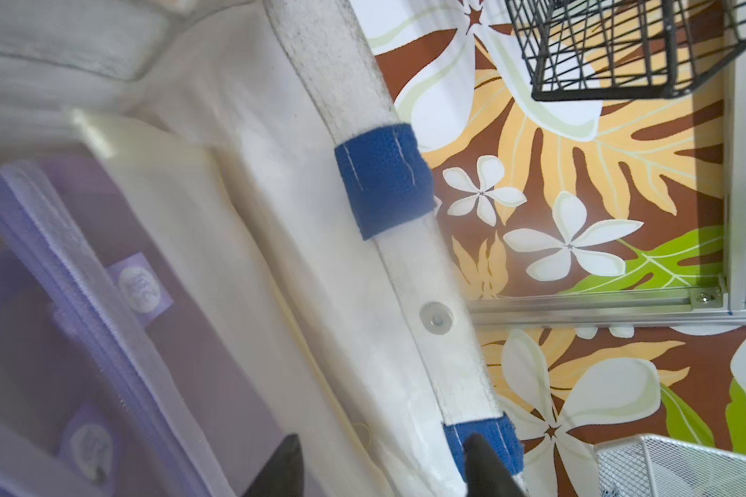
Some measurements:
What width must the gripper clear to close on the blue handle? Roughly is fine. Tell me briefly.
Around 4 centimetres across.

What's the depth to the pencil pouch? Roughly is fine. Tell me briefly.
Looks like 9 centimetres.

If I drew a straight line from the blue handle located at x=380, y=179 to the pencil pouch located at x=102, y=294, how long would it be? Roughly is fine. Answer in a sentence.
I get 10 centimetres.

